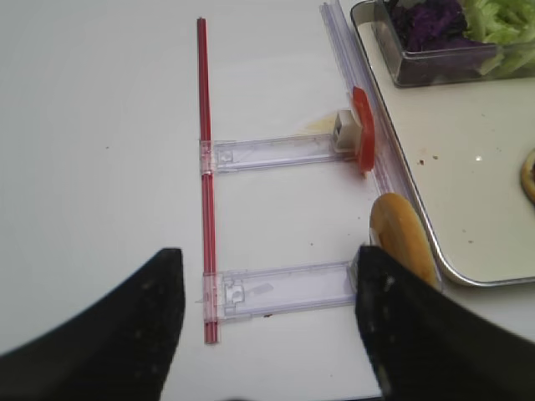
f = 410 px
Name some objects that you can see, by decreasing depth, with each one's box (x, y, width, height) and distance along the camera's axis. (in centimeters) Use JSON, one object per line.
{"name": "purple cabbage", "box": [391, 0, 84, 52], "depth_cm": 46.5}
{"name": "green lettuce", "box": [462, 0, 73, 77], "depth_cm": 46.5}
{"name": "clear plastic container", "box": [373, 0, 162, 87], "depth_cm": 43.8}
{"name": "clear plastic rail", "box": [201, 133, 153, 41], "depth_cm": 41.2}
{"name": "red rod", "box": [197, 18, 21, 326], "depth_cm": 37.5}
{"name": "red plastic piece", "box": [352, 87, 23, 86], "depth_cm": 35.8}
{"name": "clear plastic rail", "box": [204, 261, 151, 61], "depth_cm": 33.4}
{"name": "brown round cookie", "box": [370, 193, 69, 95], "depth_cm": 27.1}

